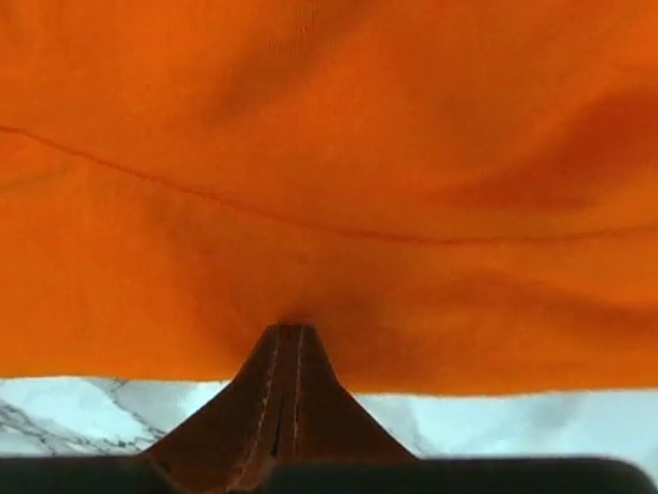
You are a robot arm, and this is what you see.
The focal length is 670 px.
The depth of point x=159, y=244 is 6.0 in.
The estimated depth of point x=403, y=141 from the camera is 5.5 in.
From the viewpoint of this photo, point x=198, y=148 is 5.6 in away.
